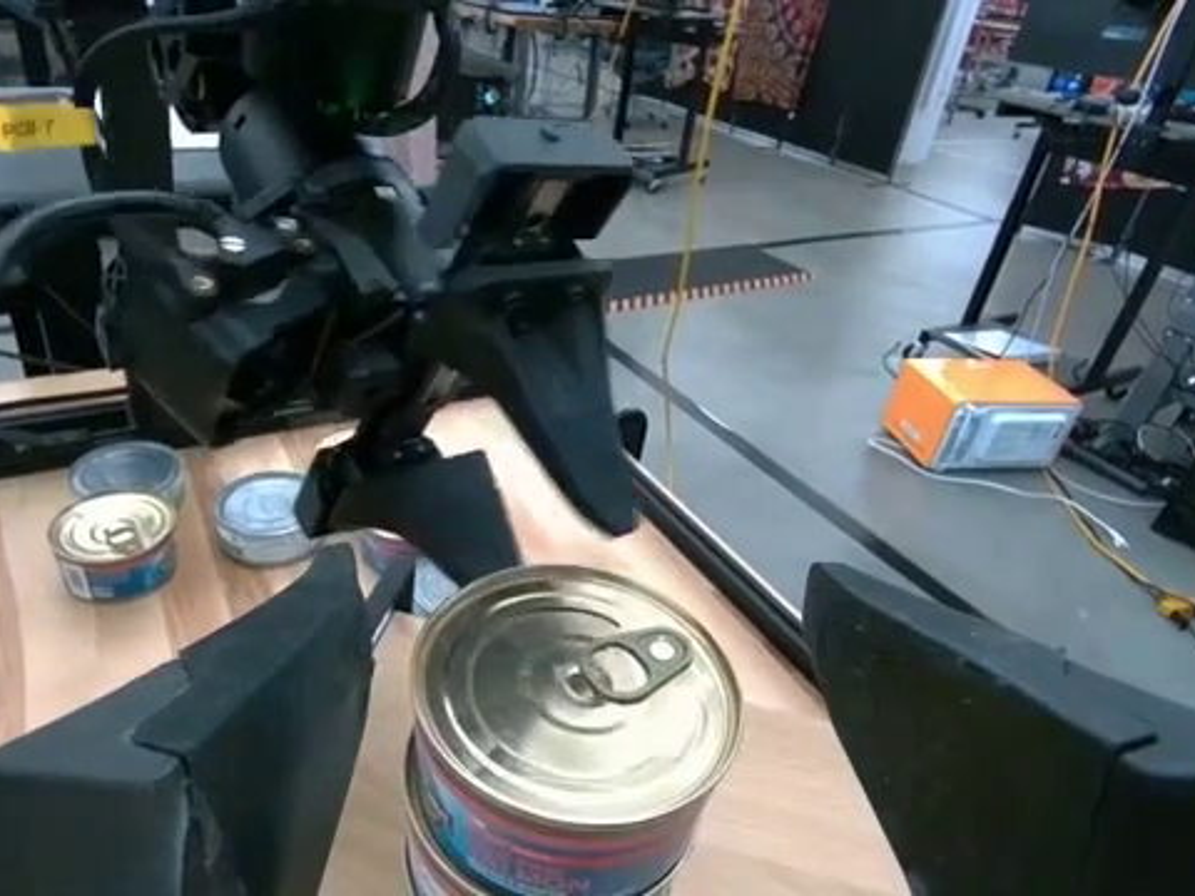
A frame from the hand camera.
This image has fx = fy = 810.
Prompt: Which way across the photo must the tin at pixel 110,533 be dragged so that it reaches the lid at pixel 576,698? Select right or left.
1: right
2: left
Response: 1

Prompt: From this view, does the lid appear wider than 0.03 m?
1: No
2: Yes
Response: 2

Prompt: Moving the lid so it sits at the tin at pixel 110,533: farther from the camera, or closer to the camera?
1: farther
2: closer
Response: 1

